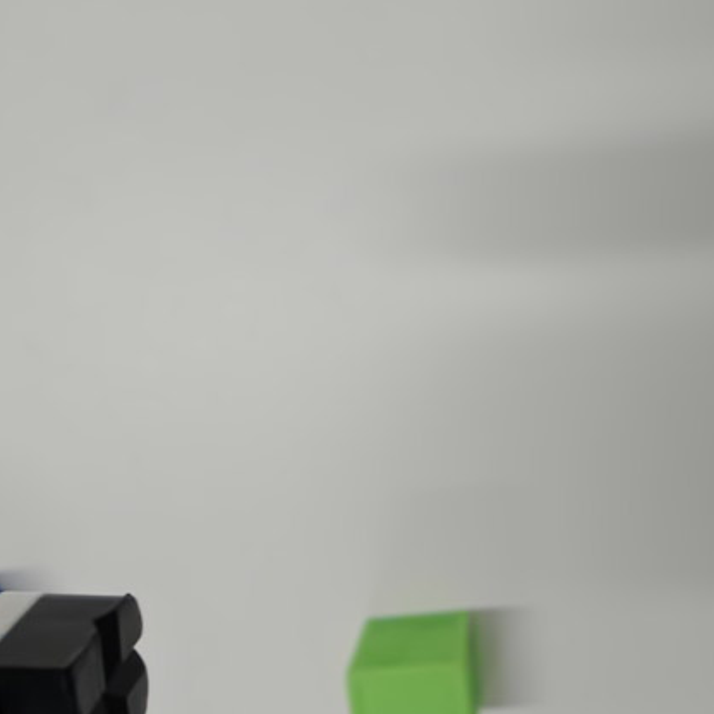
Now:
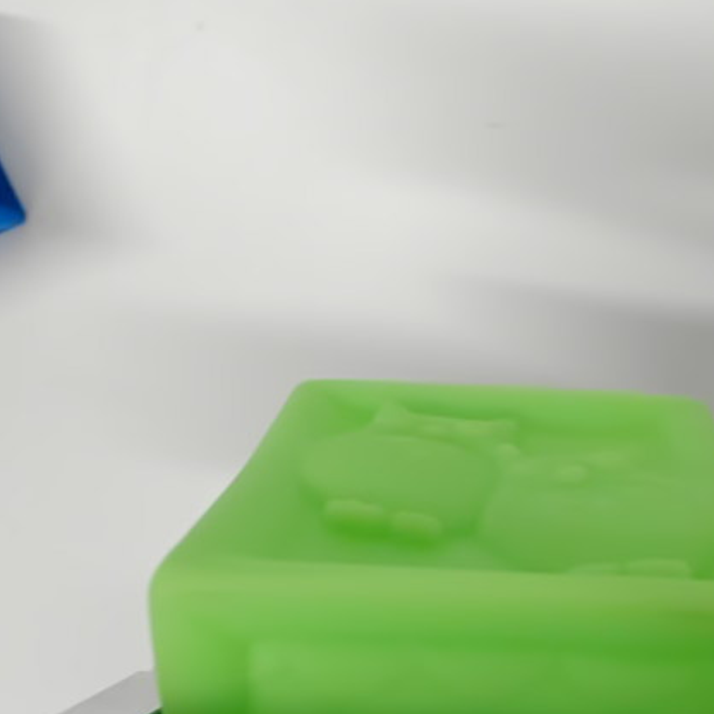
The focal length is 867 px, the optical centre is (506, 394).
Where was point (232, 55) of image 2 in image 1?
[118, 550]
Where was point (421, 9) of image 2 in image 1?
[190, 508]
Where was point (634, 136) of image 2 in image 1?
[302, 530]
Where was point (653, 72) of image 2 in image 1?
[299, 503]
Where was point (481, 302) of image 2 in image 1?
[263, 619]
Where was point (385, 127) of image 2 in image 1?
[193, 559]
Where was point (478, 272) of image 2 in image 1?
[256, 606]
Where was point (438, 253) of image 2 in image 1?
[235, 603]
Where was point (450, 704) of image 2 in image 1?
out of view
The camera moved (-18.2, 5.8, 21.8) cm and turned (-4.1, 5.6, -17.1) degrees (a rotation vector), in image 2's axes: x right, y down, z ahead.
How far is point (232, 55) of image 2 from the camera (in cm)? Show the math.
In image 1: (118, 550)
Lens distortion: small
Corrected for the turn = (118, 550) rotated by (4.1, -5.6, 17.1) degrees = (-6, 355)
Shift in y = 355 − 55 = 300 px
Pixels from centre = 355 − 394 = -39 px
Depth = (focal length × move down − pixels from centre × move ahead) ÷ shift = (867 × 5.8 − (-39) × 21.8) ÷ 300 = (5028.6 − (-850.2)) ÷ 300 = 5878.8 ÷ 300 = 19.6 cm
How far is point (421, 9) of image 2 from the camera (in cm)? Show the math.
In image 1: (190, 508)
Lens distortion: small
Corrected for the turn = (190, 508) rotated by (4.1, -5.6, 17.1) degrees = (81, 335)
Shift in x = 81 − 421 = -340 px
Pixels from centre = 81 − 506 = -425 px
Depth = (focal length × move right − pixels from centre × move ahead) ÷ shift = (867 × (-18.2) − (-425) × 21.8) ÷ (-340) = (-15779.4 − (-9265)) ÷ (-340) = -6514.4 ÷ (-340) = 19.2 cm
